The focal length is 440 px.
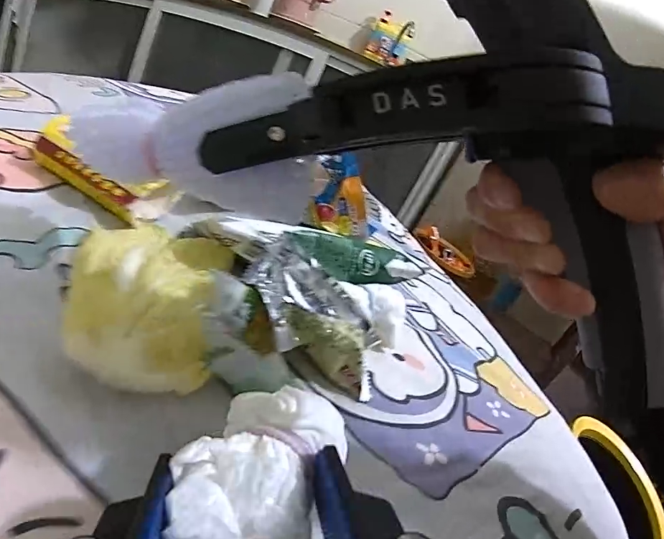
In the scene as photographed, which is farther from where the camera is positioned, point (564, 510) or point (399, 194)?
point (399, 194)

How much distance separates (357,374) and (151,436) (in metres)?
0.129

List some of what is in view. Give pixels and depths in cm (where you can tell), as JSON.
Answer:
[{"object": "crumpled yellow tissue", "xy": [139, 313], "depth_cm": 19.9}, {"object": "crumpled white tissue wad", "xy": [240, 514], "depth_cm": 8.9}, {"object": "net", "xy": [210, 115]}]

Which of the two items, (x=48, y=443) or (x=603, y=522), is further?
(x=603, y=522)

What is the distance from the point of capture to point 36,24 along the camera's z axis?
1.243m

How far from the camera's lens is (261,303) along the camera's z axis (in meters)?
0.232

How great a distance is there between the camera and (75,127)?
199mm

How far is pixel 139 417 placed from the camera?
0.559 feet

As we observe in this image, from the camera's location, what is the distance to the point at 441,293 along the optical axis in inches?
18.34

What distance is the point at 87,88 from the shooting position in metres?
0.532

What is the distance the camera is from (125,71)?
4.421 ft

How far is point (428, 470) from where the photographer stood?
0.232m

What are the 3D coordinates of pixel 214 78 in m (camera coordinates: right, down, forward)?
(-0.353, -0.651, 1.341)

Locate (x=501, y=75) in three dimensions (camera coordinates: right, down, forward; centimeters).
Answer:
(4.5, -5.1, 10.1)

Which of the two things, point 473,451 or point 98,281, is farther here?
point 473,451

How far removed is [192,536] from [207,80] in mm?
1490

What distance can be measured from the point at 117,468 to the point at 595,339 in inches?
7.88

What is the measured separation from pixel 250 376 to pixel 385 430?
97 millimetres
